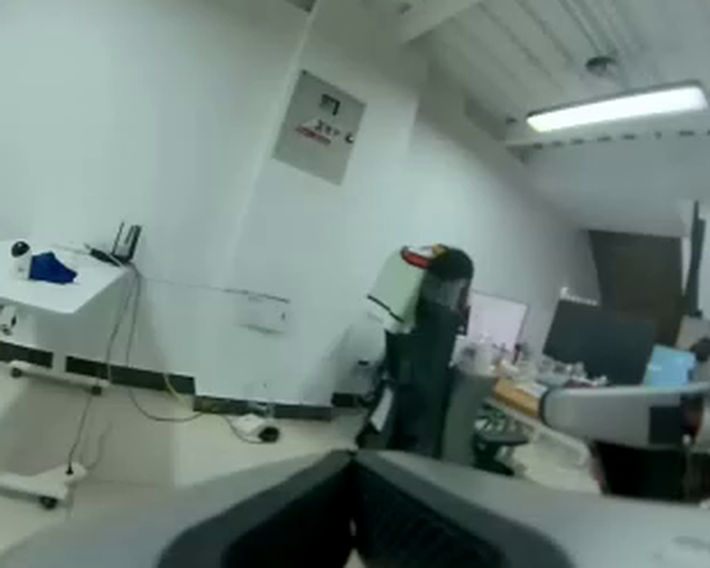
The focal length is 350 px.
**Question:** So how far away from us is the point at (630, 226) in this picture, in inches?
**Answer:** Its depth is about 139.9 inches.

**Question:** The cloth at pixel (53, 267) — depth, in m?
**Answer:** 0.872 metres, roughly.

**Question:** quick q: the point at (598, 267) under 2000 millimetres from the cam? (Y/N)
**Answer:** N

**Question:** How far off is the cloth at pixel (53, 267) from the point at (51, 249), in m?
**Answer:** Straight line: 0.758 metres.

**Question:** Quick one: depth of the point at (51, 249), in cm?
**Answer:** The camera is 136.8 centimetres from the point at (51, 249).

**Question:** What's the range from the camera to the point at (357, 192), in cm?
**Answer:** 209.5 centimetres.

